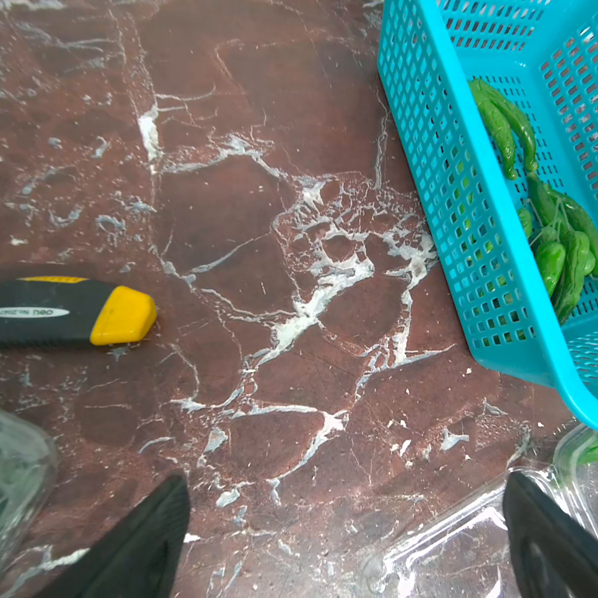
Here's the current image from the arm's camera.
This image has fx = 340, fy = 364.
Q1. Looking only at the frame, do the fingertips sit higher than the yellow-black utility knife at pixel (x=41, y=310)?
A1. No.

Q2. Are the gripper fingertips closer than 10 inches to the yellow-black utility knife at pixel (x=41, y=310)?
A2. Yes.

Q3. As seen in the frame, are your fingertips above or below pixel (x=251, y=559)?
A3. Above.

